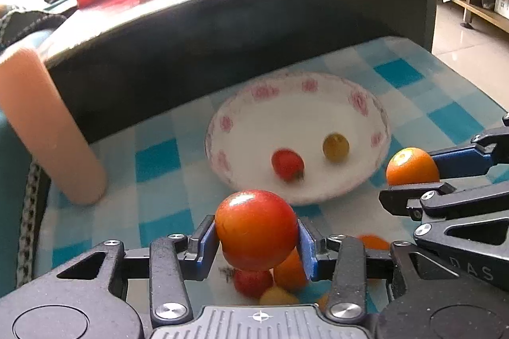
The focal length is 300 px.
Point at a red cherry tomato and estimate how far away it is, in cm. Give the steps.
Pixel: (288, 164)
Edge pixels: (283, 148), (292, 180)
Size in pixels = √((292 − 283)² + (180 − 148)²) = 33 px
Actual size ≈ 3.0 cm
Depth = focal length × actual size / size in pixels = 300 × 3.0 / 33 = 27.3 cm
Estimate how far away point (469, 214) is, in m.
0.096
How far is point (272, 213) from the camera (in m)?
0.125
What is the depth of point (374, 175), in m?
0.263
